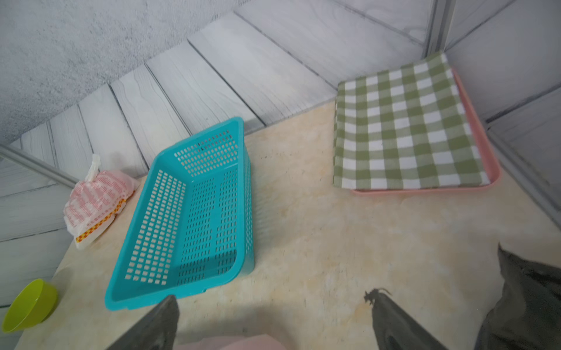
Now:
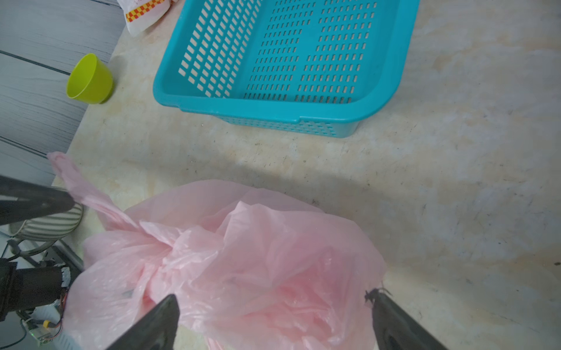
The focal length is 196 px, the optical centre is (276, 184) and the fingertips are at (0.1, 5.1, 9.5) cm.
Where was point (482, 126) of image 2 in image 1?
[313, 239]
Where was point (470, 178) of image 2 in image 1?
[318, 271]
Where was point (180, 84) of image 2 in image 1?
[126, 287]
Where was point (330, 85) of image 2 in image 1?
[233, 242]
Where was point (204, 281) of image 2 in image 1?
out of view
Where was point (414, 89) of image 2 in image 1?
[277, 229]
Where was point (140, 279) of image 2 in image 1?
out of view
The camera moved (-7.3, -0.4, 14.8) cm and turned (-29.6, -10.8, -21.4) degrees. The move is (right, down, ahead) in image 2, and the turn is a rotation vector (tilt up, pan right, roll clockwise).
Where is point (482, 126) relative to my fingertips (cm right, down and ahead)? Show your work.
Match in image 1: (313, 239)
Lens distortion: small
Corrected for the turn = (313, 239) rotated by (29.6, 10.8, 21.4) degrees = (347, 155)
Disparity in x = 347 − 482 = -135 px
Pixels from centre = 347 − 276 = 71 px
Depth = (focal length × move right − pixels from centre × move ahead) / disparity = (196 × (-7.3) − 71 × 14.8) / (-135) = (-1430.8 − 1050.8) / (-135) = -2481.6 / (-135) = 18.4 cm
Right of the camera ≈ 19.3 cm
Down from the camera ≈ -5.2 cm
Offset = (right, down, depth) − fingertips = (19.3, -5.2, 18.4) − (0.1, 5.1, 9.5) = (19.2, -10.3, 8.9) cm
If I closed now, would that point be between the fingertips? no
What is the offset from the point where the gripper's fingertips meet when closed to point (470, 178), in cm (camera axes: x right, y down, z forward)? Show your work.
Match in image 1: (318, 271)
Lens distortion: small
Corrected for the turn = (318, 271) rotated by (29.6, 10.8, 21.4) degrees = (337, 183)
Disparity in x = 337 − 470 = -133 px
Pixels from centre = 337 − 276 = 61 px
Depth = (focal length × move right − pixels from centre × move ahead) / disparity = (196 × (-7.3) − 61 × 14.8) / (-133) = (-1430.8 − 902.8) / (-133) = -2333.6 / (-133) = 17.5 cm
Right of the camera = (x − centre x) × depth / focal length = (470 − 276) × 17.5 / 196 = 17.3 cm
Down from the camera = (y − centre y) × depth / focal length = (178 − 184) × 17.5 / 196 = -0.5 cm
Offset = (right, down, depth) − fingertips = (17.3, -0.5, 17.5) − (0.1, 5.1, 9.5) = (17.2, -5.6, 8.0) cm
If I closed now, would that point be between the fingertips? no
